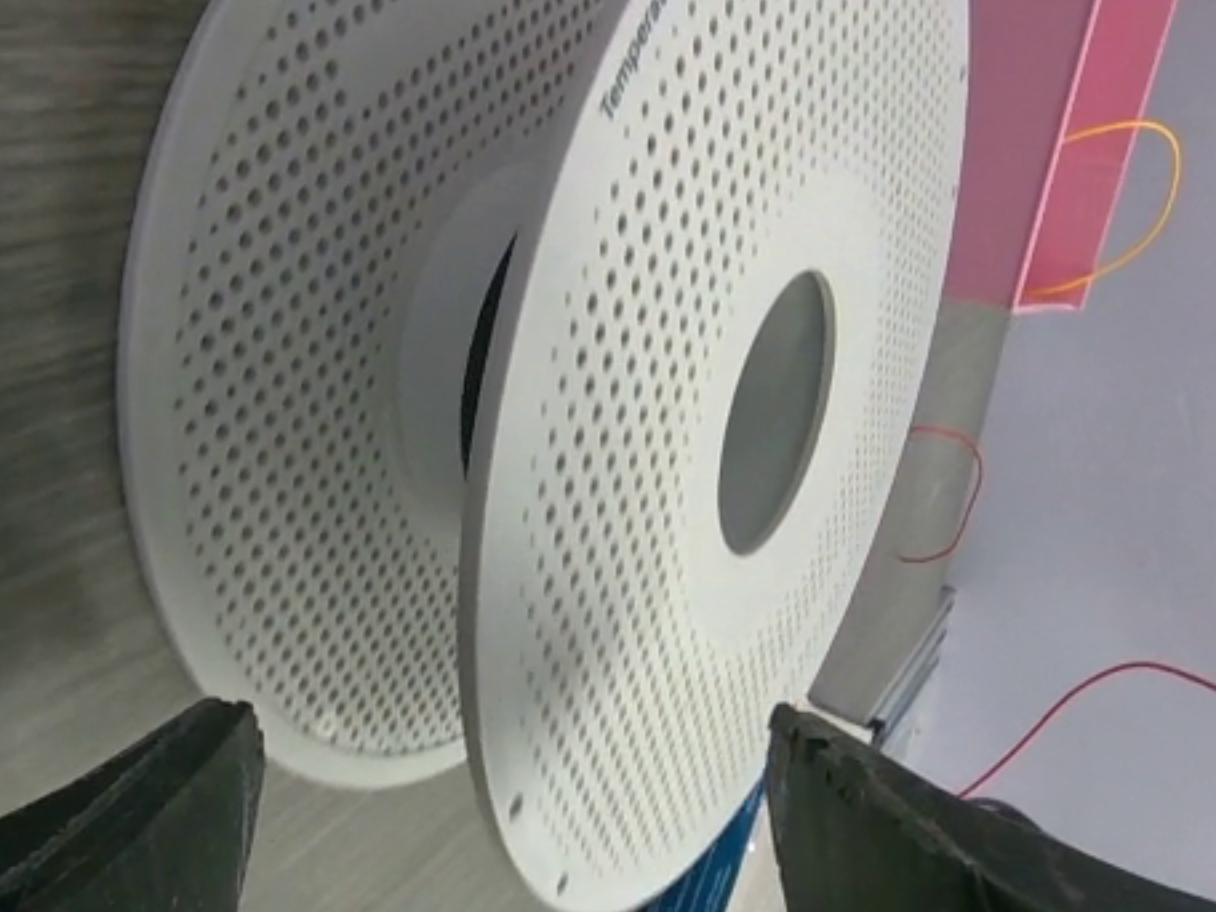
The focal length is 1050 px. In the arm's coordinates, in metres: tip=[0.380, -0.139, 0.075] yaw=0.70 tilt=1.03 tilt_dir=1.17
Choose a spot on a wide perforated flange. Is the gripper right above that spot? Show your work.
Wide perforated flange: at (366, 94)
Spot straight below the gripper: (509, 720)
Offset right in the image ≈ 0.042 m (measured parallel to the ground, though from here the point appears left of the landing spot)
Offset up in the image ≈ 0.079 m
Image right, in the arm's axes = (cos(yaw), sin(yaw)) = (cos(0.70), sin(0.70)) = (0.765, 0.644)
Image up, in the arm's axes = (-sin(yaw), cos(yaw)) = (-0.644, 0.765)
Move = offset right * image right + offset up * image up = 0.042 * (0.765, 0.644) + 0.079 * (-0.644, 0.765) = (-0.019, 0.087) m
Goal = tip + move = (0.380, -0.139) + (-0.019, 0.087) = (0.361, -0.052) m
Distance to move = sqrt((-0.019)^2 + 0.087^2) = 0.089 m
Lined up (within 0.02 m)? 0.089 >= 0.02, so no
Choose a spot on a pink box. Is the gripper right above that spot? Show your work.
Pink box: at (1068, 20)
Spot straight below the gripper: (509, 720)
Offset right in the image ≈ 0.261 m
Offset up in the image ≈ 0.095 m
Image right, in the arm's axes = (cos(yaw), sin(yaw)) = (cos(0.70), sin(0.70)) = (0.765, 0.644)
Image up, in the arm's axes = (-sin(yaw), cos(yaw)) = (-0.644, 0.765)
Move = offset right * image right + offset up * image up = 0.261 * (0.765, 0.644) + 0.095 * (-0.644, 0.765) = (0.138, 0.241) m
Goal = tip + move = (0.380, -0.139) + (0.138, 0.241) = (0.518, 0.102) m
Distance to move = sqrt(0.138^2 + 0.241^2) = 0.278 m
Lined up (within 0.02 m)? 0.278 >= 0.02, so no
